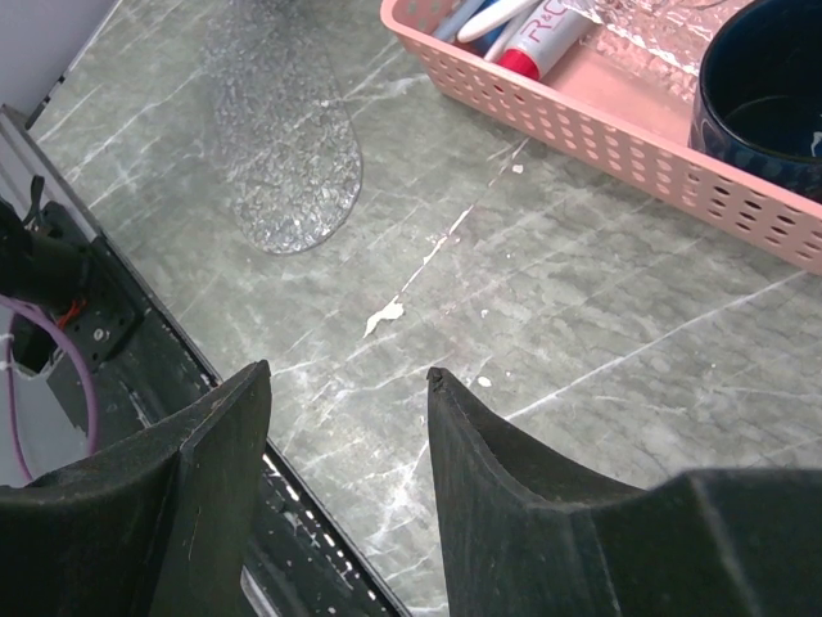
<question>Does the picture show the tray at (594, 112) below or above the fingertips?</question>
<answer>Above.</answer>
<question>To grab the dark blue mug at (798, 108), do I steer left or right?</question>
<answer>Right.</answer>
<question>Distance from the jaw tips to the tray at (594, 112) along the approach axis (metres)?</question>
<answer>0.166 m.</answer>
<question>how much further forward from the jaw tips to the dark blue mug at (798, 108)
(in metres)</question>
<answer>0.188 m.</answer>
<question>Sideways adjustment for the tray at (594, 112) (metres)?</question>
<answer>0.116 m right.</answer>
